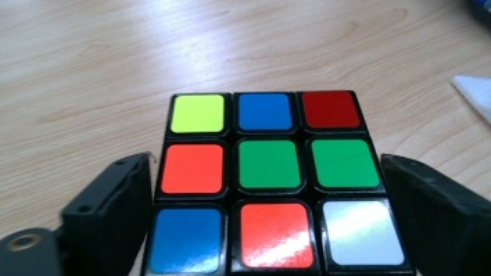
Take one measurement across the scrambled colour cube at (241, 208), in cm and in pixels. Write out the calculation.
Real span ≈ 4.8 cm
Edge pixels: (154, 210), (390, 206)
Span in pixels = √((390 − 154)² + (210 − 206)²) = 236 px
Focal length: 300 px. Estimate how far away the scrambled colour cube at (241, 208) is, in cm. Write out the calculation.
Distance = focal length × real span / span in pixels = 300 × 4.8 / 236 = 6.1 cm
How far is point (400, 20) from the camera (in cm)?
21.1
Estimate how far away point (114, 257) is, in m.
0.07
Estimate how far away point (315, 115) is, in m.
0.08
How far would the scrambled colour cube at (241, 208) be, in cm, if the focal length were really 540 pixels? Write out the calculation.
Distance = focal length × real span / span in pixels = 540 × 4.8 / 236 = 11.0 cm
